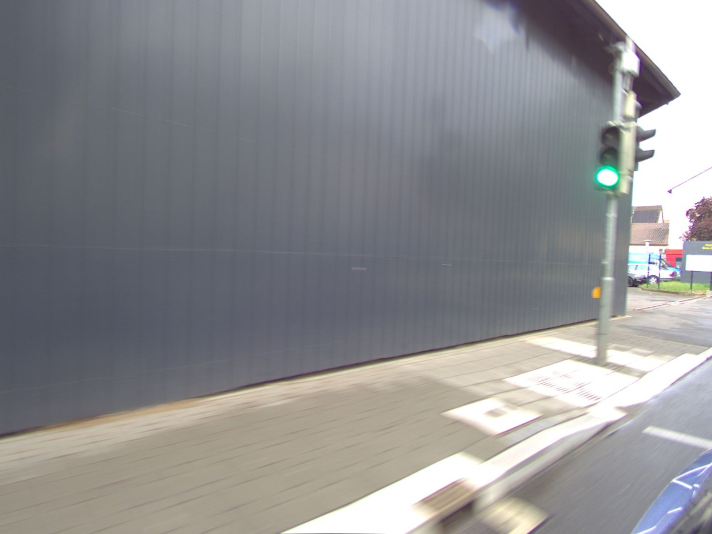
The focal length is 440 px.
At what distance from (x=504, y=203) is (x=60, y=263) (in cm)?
631

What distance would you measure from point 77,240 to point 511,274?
6389 millimetres

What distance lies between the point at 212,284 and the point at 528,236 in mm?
5945

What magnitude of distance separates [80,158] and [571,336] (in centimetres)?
790

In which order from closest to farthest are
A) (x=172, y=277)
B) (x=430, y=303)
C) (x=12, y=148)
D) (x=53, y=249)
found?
(x=12, y=148) < (x=53, y=249) < (x=172, y=277) < (x=430, y=303)

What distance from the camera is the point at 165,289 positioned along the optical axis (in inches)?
139

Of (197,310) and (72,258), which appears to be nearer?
(72,258)

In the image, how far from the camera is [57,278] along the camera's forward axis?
10.0ft

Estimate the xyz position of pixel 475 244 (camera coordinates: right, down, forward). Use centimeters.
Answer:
(180, -32, 677)

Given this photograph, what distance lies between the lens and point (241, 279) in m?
4.08

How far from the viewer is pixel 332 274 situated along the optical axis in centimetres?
480

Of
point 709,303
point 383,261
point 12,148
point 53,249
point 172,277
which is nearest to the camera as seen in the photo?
point 12,148

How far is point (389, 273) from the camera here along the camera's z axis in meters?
5.45

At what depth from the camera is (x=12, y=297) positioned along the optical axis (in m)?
2.84

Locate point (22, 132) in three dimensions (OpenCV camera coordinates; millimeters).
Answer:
(-2246, -871, 2850)

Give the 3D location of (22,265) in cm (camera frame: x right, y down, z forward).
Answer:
(-225, -1, 286)

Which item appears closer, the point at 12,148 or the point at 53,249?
the point at 12,148

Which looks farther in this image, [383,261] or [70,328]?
[383,261]

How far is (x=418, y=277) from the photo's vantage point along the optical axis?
5.85 metres

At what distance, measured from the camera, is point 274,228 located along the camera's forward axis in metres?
4.26

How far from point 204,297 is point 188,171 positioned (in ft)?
3.41

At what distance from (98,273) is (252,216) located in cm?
139

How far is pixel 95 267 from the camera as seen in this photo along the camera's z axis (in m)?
3.20
